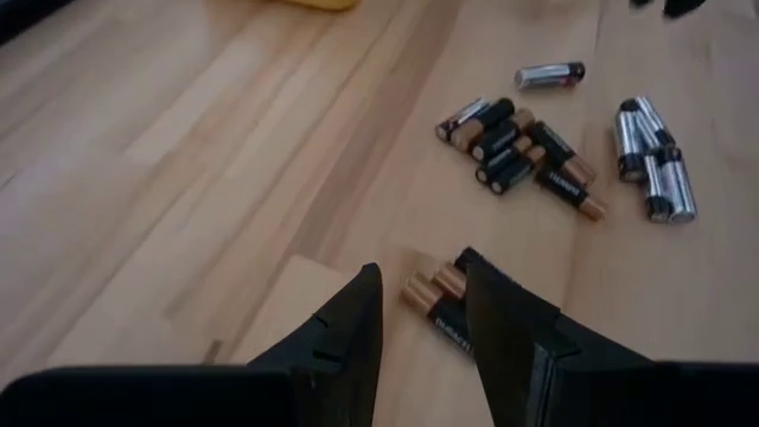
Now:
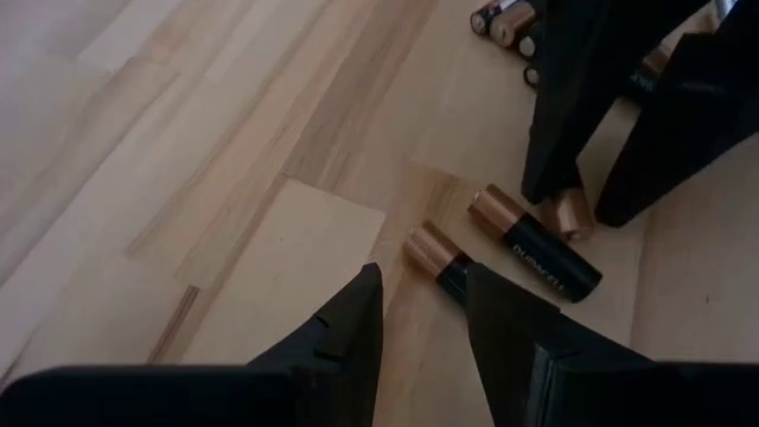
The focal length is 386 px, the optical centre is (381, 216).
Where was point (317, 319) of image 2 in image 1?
on the gripper
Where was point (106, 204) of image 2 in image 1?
[146, 274]
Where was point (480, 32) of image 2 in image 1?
[443, 139]
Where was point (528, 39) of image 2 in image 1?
[478, 148]
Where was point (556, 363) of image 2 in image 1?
on the gripper
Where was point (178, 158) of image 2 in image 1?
[205, 237]
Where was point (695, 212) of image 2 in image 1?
[604, 282]
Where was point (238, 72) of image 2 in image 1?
[254, 168]
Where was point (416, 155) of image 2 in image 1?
[393, 237]
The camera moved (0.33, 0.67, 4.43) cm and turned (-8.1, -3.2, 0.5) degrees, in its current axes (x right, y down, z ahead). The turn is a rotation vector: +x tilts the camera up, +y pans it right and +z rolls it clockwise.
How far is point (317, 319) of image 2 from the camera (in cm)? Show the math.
Same point in image 1: it moves with the camera, so can't triangulate
Depth ≈ 7.3 cm
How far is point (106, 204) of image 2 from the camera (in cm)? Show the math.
Same point in image 1: (146, 274)
Lens distortion: small
With the camera's turn undone = (146, 274) rotated by (8.1, 3.2, -0.5) degrees = (177, 220)
Shift in x = 177 - 106 = 71 px
Pixels from centre = 177 - 381 = -204 px
Depth = (focal length × move right - pixels from centre × move ahead) / shift = (386 × 0.33 - (-204) × 4.43) / 71 = (127.38 - (-903.72)) / 71 = 1031.1 / 71 = 14.5 cm
